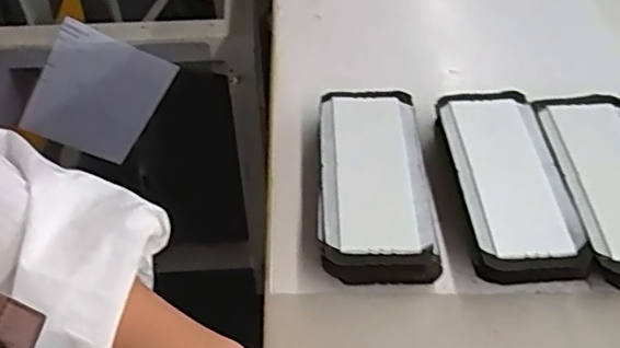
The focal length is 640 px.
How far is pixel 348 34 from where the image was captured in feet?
2.694

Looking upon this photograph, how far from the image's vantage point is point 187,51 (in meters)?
0.794

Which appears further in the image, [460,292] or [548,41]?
[548,41]

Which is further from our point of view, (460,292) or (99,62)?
(99,62)

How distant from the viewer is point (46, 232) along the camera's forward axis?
368 mm

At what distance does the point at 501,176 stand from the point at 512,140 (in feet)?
0.126

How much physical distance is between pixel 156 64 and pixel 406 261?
0.498 meters

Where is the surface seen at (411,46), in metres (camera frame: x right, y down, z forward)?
(0.129, -0.162, 0.817)

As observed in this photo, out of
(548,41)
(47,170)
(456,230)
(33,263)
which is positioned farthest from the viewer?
(548,41)

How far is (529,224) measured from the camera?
0.424m

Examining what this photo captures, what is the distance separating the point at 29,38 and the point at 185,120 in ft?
0.794

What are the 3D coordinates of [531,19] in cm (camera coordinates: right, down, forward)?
(26.1, -18.2, 75.5)

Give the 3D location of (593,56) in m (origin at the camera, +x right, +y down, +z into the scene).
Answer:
(0.326, -0.136, 0.739)

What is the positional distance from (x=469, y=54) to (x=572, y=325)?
457mm

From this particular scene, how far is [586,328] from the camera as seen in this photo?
1.350 feet

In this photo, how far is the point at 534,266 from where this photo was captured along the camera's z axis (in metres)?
0.414

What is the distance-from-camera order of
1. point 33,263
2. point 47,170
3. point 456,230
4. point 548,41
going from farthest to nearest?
point 548,41, point 456,230, point 47,170, point 33,263

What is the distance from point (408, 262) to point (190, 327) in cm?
14.2

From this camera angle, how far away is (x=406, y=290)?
1.403 ft

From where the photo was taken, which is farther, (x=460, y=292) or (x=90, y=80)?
(x=90, y=80)

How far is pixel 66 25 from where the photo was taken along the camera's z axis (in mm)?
760

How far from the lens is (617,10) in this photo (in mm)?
705

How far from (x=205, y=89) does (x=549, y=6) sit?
0.445 m
